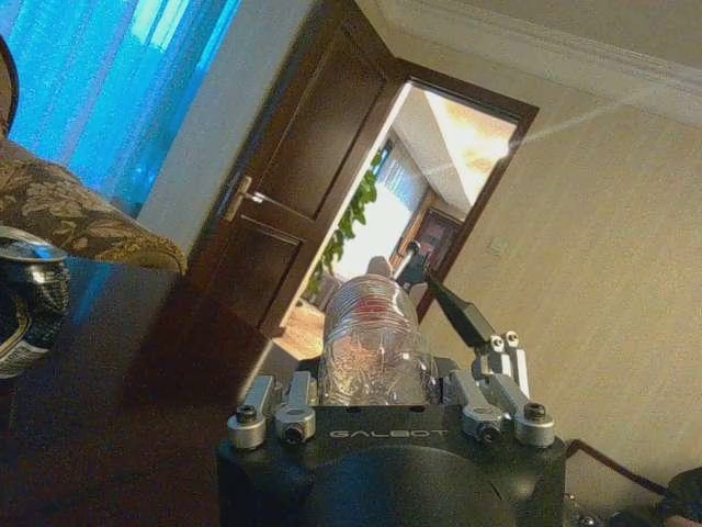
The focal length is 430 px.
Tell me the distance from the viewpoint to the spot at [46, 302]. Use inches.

12.2in.

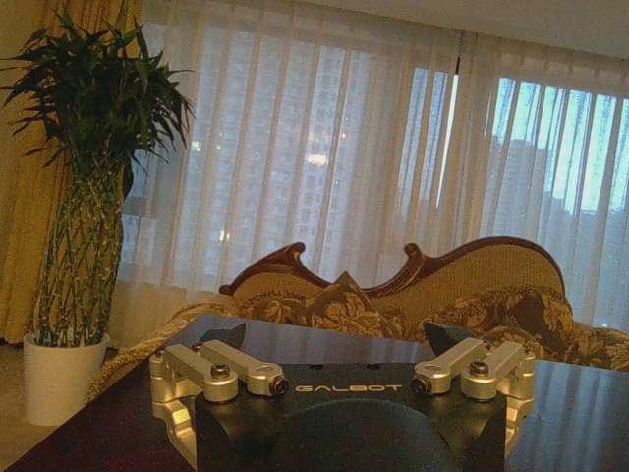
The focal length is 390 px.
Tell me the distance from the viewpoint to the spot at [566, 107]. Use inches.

101.1in.

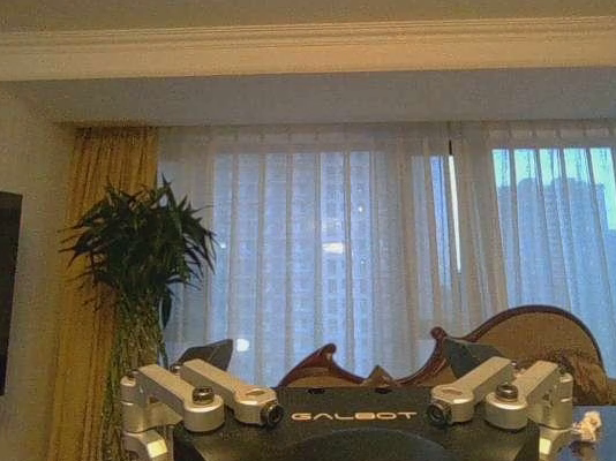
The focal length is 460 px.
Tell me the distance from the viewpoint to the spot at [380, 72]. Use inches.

90.9in.

